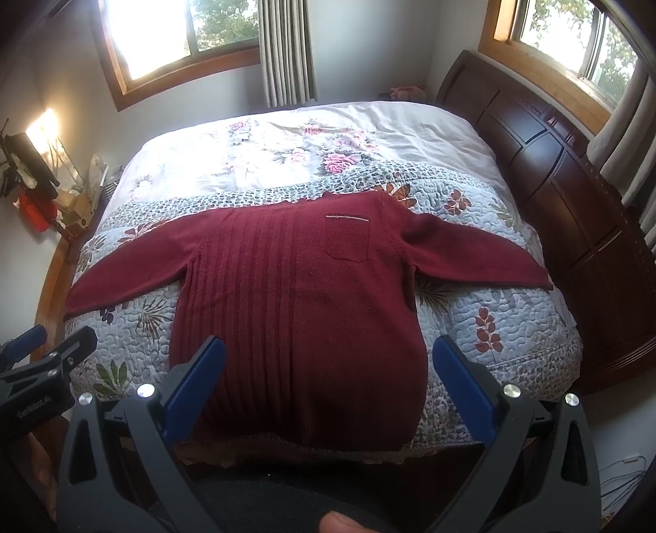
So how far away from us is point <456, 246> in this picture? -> I'd say 50.7cm.
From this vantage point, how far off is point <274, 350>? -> About 35.6cm.
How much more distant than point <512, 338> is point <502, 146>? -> That's about 46.0cm.
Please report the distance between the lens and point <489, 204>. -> That's 56.1cm.
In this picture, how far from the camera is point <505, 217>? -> The depth is 54.5cm.
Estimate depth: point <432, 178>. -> Somewhere near 58.5cm.
